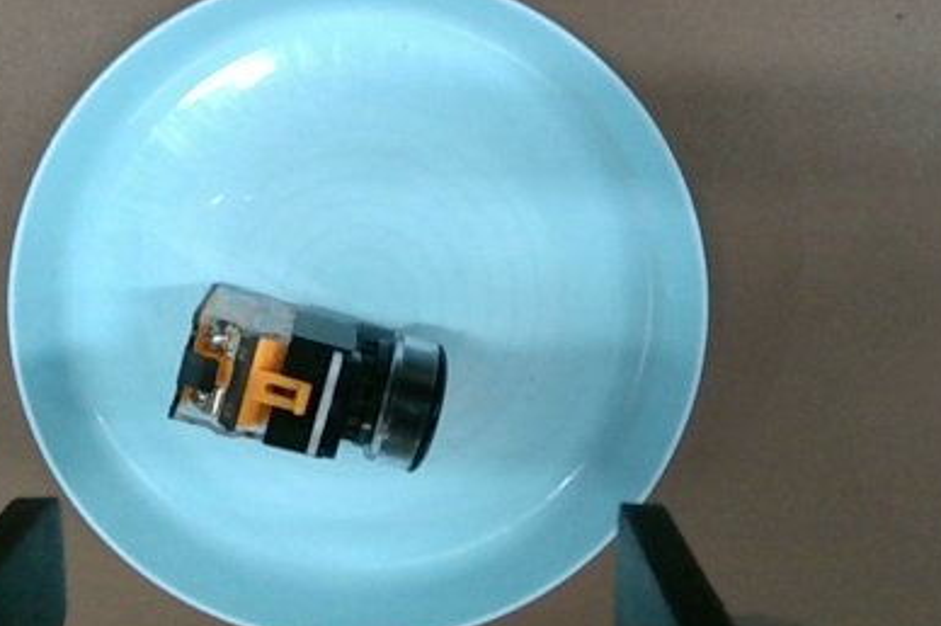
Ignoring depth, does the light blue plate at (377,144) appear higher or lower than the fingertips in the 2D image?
Higher.
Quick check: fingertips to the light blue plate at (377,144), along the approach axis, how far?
Approx. 101 mm.
